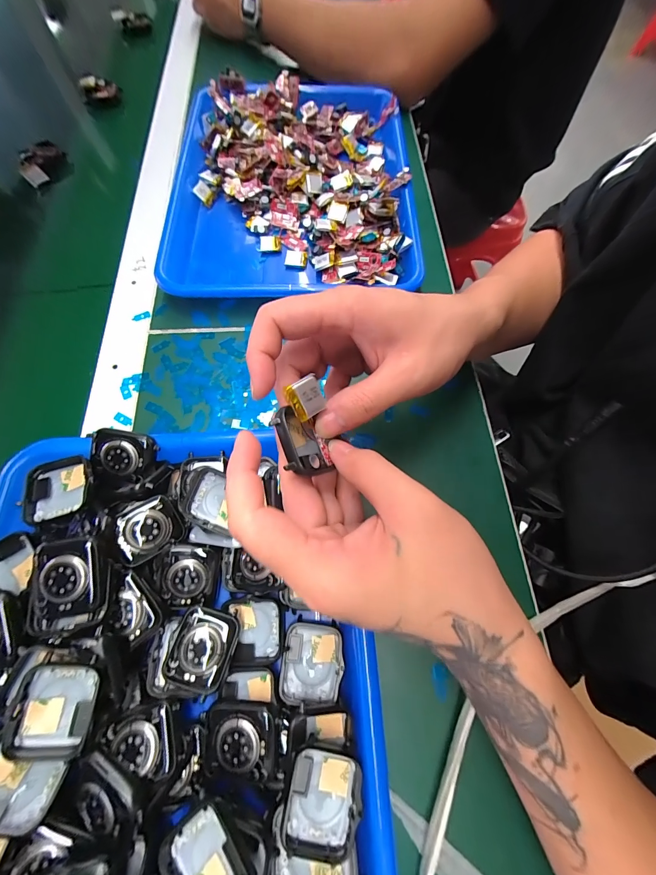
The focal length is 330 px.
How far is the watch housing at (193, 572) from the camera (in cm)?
21.6
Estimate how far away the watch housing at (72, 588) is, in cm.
19.0
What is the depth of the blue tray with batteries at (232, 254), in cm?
35.6
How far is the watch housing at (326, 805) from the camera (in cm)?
17.5
